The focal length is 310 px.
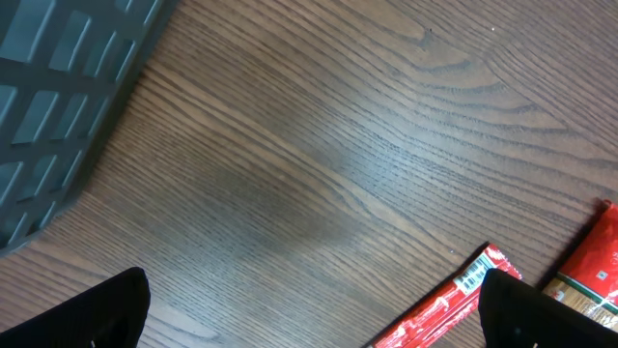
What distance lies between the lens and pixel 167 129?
0.761 ft

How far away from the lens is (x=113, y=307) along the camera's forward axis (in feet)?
0.258

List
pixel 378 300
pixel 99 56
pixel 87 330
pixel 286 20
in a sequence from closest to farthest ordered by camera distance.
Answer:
pixel 87 330 < pixel 99 56 < pixel 286 20 < pixel 378 300

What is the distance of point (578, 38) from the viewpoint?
0.227 m

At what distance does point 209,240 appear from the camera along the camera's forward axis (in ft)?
0.798

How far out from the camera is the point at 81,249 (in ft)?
0.799

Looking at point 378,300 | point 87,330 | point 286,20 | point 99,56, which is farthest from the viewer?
point 378,300

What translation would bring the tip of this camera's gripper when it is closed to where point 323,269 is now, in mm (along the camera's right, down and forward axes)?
(12, 40, 152)

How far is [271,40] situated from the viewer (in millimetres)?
225

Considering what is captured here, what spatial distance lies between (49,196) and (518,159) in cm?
31.6

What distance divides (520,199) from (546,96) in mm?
80

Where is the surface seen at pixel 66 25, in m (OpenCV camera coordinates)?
(-0.100, -0.062, 0.128)

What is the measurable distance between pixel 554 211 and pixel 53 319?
303mm

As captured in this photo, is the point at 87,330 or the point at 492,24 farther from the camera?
the point at 492,24

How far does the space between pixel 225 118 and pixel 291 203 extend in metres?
0.080

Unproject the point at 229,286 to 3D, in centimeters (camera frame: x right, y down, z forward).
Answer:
(-6.4, 8.8, 24.8)

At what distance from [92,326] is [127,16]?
0.156 m

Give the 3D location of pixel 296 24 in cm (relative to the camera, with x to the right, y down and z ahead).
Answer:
(-0.9, -10.8, 22.4)

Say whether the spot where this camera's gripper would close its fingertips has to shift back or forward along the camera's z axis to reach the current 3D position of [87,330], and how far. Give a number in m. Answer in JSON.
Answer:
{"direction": "back", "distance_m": 0.025}

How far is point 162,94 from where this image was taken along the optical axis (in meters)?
0.229

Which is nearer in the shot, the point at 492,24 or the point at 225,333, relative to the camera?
the point at 492,24

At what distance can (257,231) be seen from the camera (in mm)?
243

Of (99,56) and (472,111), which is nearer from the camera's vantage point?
(99,56)

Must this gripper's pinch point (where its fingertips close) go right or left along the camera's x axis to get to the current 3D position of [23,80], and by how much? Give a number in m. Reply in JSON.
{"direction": "left", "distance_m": 0.111}

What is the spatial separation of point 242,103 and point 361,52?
94 millimetres

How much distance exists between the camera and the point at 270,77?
0.228 m

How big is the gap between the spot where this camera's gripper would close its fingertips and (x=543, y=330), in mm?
58
